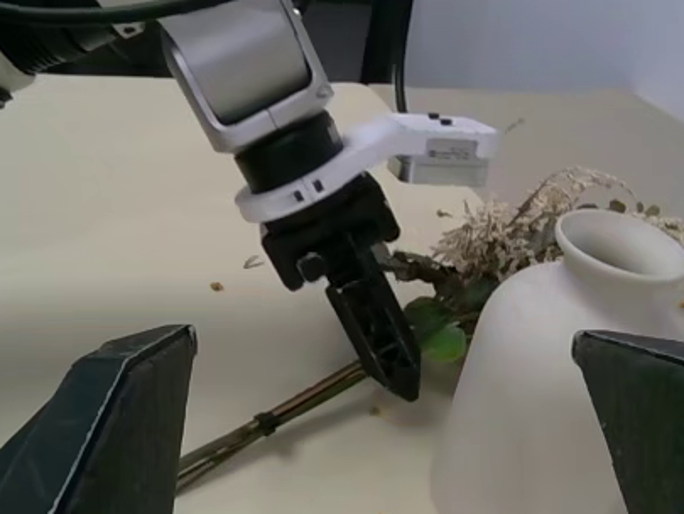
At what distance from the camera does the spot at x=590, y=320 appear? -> I'd say 22cm.
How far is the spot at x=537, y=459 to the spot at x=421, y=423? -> I'd say 10cm.
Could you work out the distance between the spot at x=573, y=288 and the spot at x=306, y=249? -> Somewhere around 12cm.
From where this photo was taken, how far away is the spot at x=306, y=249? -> That's 30cm.
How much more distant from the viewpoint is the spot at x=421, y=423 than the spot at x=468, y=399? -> 8cm more distance.
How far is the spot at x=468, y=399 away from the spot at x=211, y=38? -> That's roughly 17cm.
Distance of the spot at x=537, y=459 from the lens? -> The depth is 24cm.
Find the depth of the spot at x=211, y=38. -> Around 25cm.
